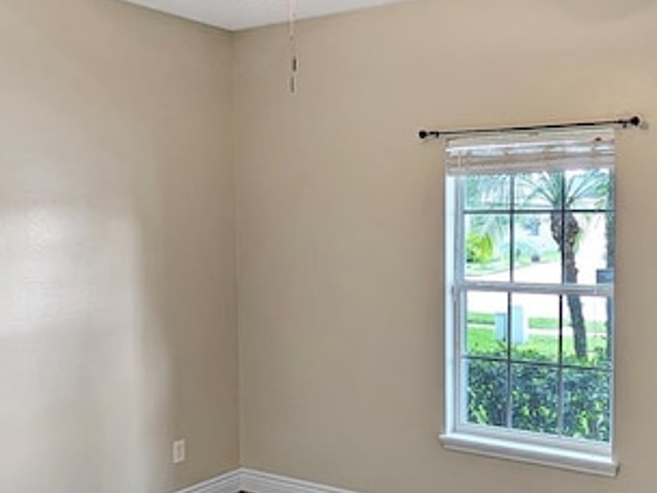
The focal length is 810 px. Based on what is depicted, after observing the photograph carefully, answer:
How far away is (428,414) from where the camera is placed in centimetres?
385

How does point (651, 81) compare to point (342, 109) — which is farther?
point (342, 109)

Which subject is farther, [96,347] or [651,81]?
[96,347]

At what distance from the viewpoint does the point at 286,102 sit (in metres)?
4.34

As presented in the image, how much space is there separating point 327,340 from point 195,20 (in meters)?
1.76

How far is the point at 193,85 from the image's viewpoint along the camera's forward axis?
4.35 metres

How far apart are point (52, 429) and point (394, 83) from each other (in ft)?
7.27

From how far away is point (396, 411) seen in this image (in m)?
3.97

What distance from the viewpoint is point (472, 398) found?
3.83 meters

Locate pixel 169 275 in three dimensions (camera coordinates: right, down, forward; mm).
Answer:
(-788, 153, 4240)

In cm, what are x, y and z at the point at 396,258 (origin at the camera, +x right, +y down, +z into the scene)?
(34, 6, 394)

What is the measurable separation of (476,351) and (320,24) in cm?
181

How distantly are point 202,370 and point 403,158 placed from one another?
1.58m

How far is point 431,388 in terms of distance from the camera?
3843mm

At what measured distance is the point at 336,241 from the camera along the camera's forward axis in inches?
164

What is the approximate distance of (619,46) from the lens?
3.22 meters

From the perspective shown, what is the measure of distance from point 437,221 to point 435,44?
2.68 ft

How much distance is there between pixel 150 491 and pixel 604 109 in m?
2.85

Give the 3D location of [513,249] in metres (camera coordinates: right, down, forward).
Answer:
(0.85, 0.01, 3.65)

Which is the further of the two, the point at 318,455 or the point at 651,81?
the point at 318,455

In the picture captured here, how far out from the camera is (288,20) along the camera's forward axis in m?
4.27
